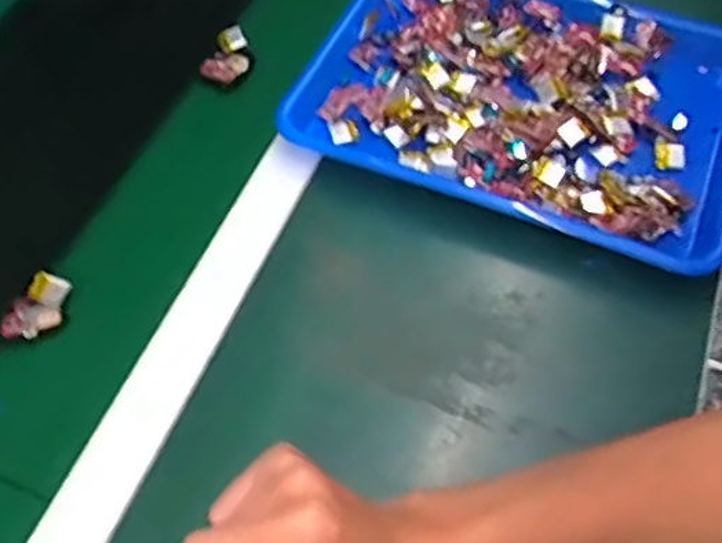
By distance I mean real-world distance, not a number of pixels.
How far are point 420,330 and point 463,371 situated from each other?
39mm

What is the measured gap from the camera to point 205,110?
0.704 m

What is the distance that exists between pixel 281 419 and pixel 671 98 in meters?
0.385

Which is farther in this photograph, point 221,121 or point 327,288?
point 221,121

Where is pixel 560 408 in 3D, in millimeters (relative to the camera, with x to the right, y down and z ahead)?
(123, 85, 498)

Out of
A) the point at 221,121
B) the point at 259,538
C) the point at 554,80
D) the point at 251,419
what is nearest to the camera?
the point at 259,538

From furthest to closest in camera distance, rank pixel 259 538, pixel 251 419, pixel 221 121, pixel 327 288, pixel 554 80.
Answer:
pixel 221 121, pixel 554 80, pixel 327 288, pixel 251 419, pixel 259 538

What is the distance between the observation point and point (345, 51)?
2.128 feet

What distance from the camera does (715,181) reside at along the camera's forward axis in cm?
60.0

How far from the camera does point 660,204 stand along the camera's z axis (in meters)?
0.550

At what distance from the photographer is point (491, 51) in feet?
2.142

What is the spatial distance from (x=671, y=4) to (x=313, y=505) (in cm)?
69.5

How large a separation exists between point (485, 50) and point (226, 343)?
1.092 feet

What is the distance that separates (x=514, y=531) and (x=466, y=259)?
0.210 meters

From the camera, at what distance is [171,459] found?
47.1 cm

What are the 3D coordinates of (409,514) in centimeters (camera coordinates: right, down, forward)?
(2.4, 11.9, 39.4)

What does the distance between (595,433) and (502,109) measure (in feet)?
0.852

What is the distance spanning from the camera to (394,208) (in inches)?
22.07

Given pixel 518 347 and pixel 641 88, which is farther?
pixel 641 88

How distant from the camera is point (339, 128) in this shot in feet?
2.011

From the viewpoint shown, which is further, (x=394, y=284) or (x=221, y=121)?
(x=221, y=121)

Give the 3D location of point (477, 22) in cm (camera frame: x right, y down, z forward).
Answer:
(9.7, -20.8, 66.7)

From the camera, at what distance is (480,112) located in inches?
24.37
